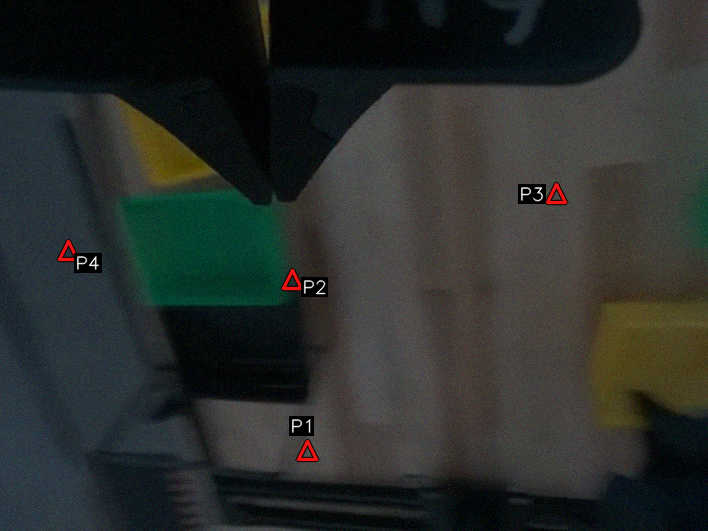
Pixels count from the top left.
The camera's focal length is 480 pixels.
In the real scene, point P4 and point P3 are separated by 1747 millimetres, point to point.
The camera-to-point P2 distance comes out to 518 millimetres.
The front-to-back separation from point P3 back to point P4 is 1219 millimetres.
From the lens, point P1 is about 661 millimetres away.
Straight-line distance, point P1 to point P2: 281 millimetres.
